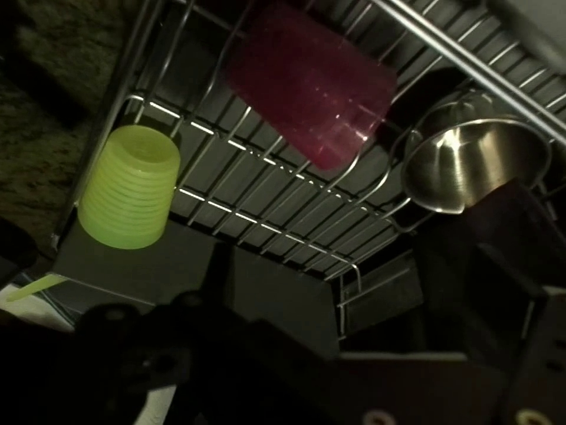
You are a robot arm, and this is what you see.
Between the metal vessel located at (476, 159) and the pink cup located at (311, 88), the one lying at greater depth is the metal vessel.
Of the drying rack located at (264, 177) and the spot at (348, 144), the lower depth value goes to the spot at (348, 144).
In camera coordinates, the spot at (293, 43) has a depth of 9.4 in.
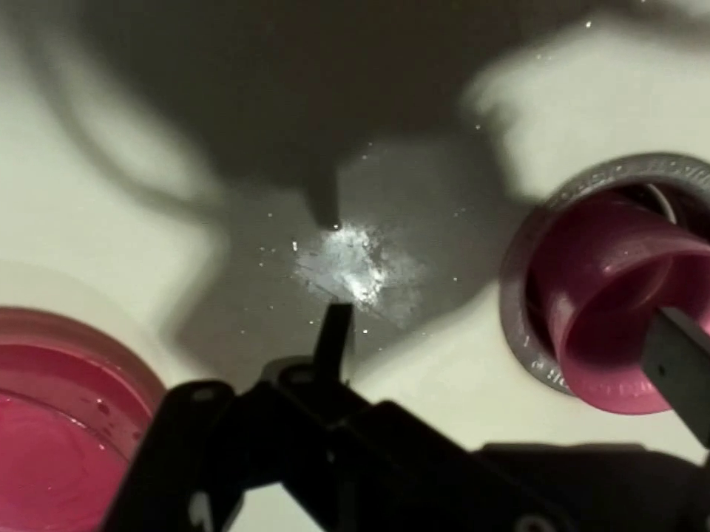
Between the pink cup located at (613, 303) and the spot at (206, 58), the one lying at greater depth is the pink cup located at (613, 303).
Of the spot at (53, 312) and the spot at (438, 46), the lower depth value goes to the spot at (438, 46).
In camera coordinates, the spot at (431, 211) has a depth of 8.0 in.
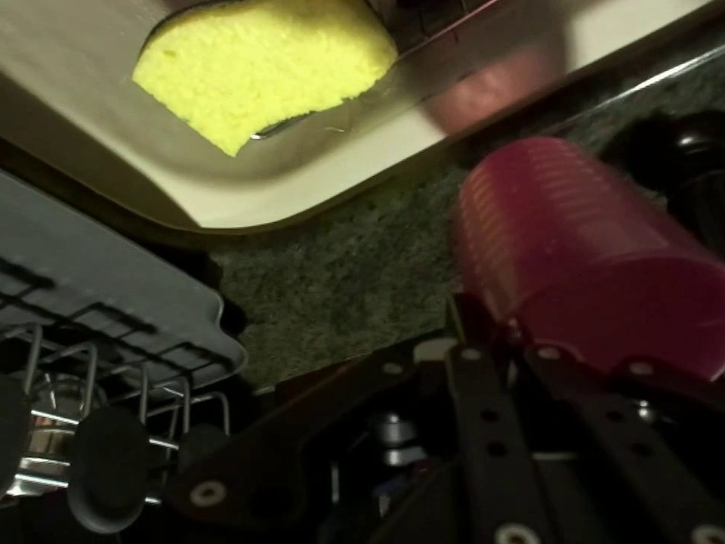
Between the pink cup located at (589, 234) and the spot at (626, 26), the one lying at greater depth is the spot at (626, 26).
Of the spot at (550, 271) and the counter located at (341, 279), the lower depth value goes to the spot at (550, 271).
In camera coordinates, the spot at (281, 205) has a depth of 13.1 in.
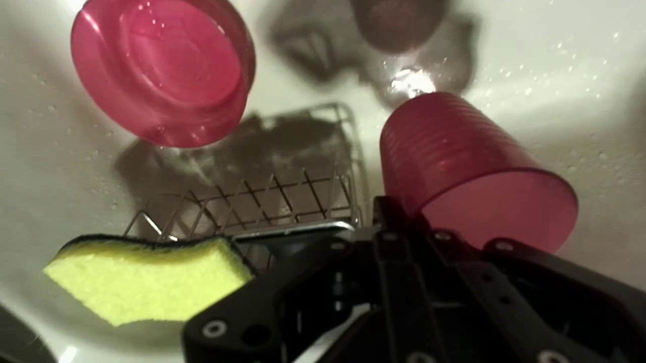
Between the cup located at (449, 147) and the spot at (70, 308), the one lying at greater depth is the spot at (70, 308).
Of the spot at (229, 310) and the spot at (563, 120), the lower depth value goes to the spot at (229, 310).
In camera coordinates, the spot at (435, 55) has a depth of 11.1 in.
